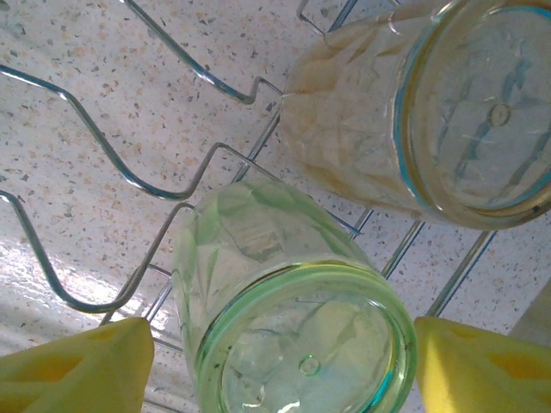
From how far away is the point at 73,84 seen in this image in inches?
5.88

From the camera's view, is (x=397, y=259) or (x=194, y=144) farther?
(x=397, y=259)

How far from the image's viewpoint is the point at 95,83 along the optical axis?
15.1 cm

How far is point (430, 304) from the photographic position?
0.687ft

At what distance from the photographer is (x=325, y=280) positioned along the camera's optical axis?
7.5 centimetres

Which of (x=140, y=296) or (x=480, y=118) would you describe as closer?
(x=480, y=118)

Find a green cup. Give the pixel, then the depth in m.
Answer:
(258, 249), 0.089 m

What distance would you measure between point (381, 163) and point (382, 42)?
33 mm

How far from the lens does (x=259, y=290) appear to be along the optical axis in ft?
0.241

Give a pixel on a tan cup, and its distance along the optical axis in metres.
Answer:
(386,112), 0.076 metres

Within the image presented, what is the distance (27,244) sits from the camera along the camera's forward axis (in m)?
0.159

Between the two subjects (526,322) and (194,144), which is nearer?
(194,144)

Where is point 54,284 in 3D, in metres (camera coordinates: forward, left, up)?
(0.165, 0.110, -0.037)

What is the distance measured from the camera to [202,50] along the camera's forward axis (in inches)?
6.15

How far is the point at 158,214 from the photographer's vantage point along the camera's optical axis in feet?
0.550

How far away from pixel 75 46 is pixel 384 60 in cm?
13.6

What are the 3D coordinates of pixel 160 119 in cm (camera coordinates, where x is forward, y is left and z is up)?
(15.9, 5.5, 4.3)

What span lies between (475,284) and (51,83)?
25.8cm

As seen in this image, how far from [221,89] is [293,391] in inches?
5.25
